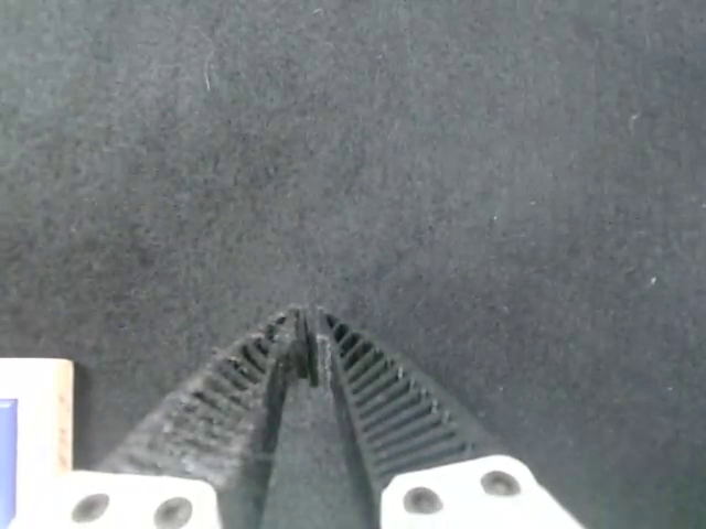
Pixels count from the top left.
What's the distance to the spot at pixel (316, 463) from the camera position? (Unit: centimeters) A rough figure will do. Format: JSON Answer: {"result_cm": 14}
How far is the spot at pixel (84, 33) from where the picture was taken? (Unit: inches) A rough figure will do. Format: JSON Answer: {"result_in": 6}
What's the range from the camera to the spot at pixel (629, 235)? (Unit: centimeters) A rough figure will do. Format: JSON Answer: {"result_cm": 14}
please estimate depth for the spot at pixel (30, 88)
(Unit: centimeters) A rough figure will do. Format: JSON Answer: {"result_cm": 15}
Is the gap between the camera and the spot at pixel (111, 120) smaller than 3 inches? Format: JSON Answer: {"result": false}
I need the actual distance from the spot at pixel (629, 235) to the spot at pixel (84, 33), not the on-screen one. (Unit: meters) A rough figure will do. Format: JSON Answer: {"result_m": 0.17}
